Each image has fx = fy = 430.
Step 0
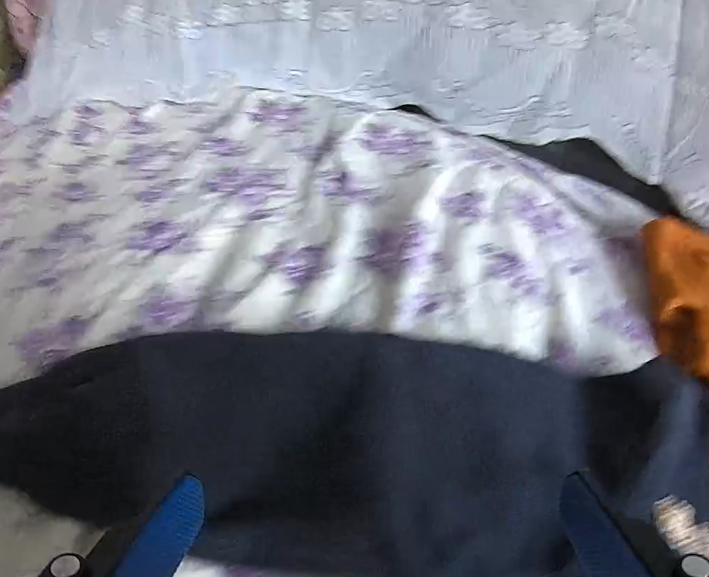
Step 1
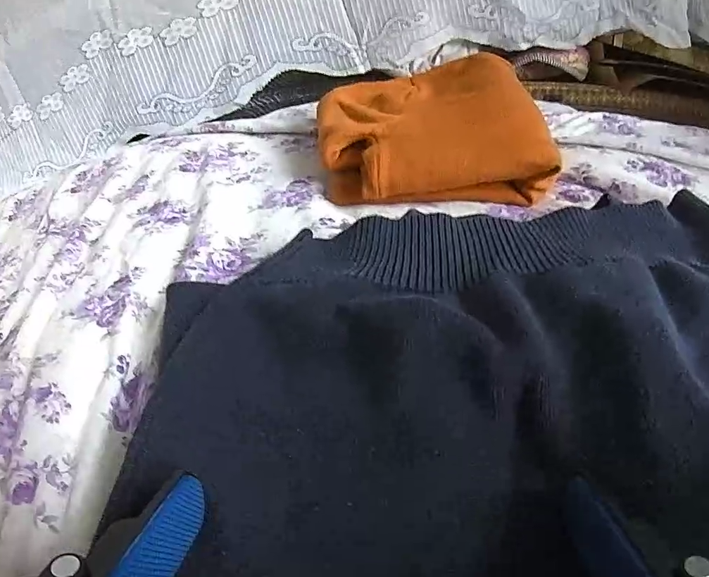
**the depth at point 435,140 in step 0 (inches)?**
16.2

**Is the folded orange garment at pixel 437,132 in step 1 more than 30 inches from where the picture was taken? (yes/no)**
no

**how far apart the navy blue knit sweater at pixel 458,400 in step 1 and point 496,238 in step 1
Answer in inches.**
4.1

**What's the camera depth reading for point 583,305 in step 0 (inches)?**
11.2

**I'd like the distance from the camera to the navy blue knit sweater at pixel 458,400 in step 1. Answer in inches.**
5.0

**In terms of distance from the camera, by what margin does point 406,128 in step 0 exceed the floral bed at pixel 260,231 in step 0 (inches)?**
5.3

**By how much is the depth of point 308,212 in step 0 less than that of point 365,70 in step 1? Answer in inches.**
7.9

